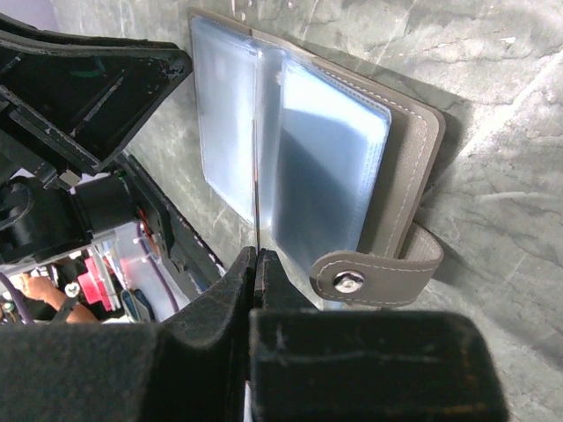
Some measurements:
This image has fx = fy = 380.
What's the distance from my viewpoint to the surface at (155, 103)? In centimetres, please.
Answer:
21.8 cm.
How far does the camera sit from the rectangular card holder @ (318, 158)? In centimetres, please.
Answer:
14.9 cm.
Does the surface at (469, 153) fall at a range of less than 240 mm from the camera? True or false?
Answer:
True.
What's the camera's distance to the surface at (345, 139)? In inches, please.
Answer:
5.3 in.
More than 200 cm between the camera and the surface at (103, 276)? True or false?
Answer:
False.
